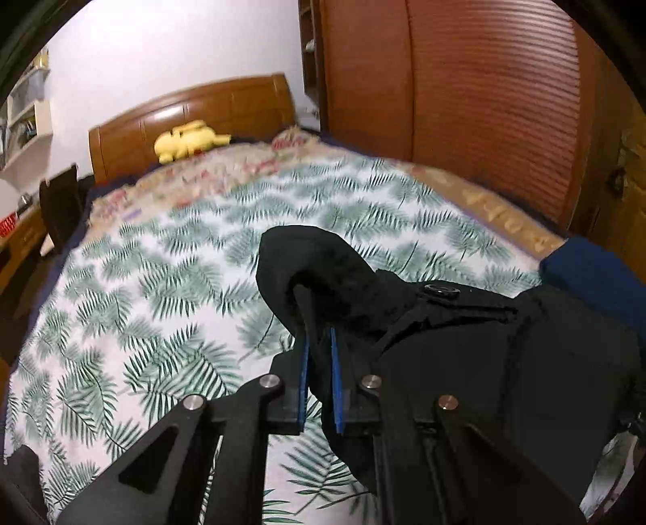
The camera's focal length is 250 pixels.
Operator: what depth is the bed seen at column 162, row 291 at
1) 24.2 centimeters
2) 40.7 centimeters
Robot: 2
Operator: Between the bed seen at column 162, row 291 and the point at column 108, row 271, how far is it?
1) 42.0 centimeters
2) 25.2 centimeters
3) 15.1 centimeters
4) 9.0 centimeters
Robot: 2
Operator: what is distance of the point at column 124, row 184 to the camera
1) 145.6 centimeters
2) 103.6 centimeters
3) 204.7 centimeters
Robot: 2
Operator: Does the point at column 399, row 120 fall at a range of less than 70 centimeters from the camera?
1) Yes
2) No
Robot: 2
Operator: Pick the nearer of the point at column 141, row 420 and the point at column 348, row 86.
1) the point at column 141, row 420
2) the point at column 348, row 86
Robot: 1
